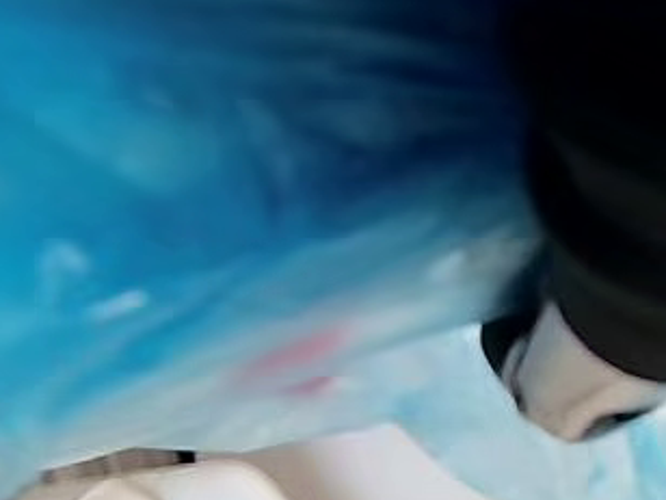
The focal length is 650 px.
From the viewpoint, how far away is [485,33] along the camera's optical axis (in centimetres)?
7.3

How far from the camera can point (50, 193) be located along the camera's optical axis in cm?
8.2

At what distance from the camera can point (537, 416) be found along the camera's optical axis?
0.325ft

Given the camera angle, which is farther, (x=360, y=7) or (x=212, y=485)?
(x=212, y=485)

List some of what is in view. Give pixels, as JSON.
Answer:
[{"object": "bag", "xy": [85, 148]}]

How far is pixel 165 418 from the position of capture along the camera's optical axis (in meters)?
0.104

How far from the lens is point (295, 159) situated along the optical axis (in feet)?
0.264

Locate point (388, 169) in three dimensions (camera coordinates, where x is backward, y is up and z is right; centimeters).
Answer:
(-8.0, 0.9, 0.7)

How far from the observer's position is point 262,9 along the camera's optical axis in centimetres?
7.5

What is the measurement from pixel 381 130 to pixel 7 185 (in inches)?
1.61

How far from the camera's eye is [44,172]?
8.2 cm

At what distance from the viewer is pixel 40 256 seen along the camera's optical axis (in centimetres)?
8.5

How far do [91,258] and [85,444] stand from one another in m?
0.022

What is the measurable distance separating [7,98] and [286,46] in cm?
2.9

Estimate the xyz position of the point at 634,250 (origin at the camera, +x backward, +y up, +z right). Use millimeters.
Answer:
(-62, 0, 30)
